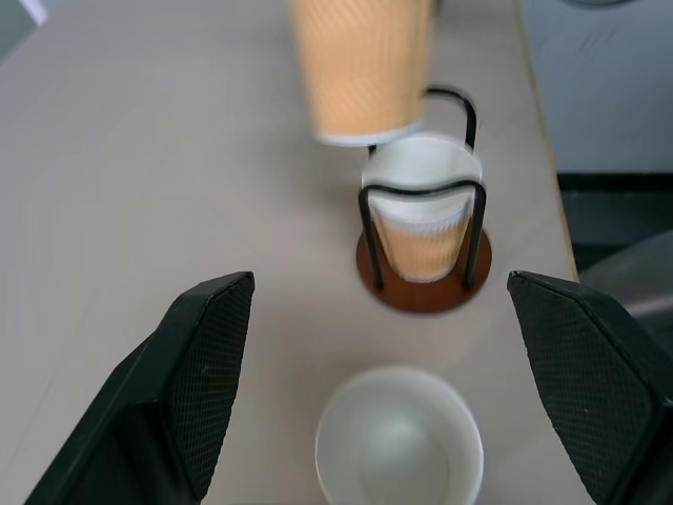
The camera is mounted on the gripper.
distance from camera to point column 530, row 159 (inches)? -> 14.6
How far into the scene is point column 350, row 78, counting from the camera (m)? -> 0.187
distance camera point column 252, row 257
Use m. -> 0.362
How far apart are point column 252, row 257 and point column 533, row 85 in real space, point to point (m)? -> 0.328
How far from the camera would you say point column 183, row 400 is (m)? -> 0.064
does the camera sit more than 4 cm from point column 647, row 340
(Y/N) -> Y
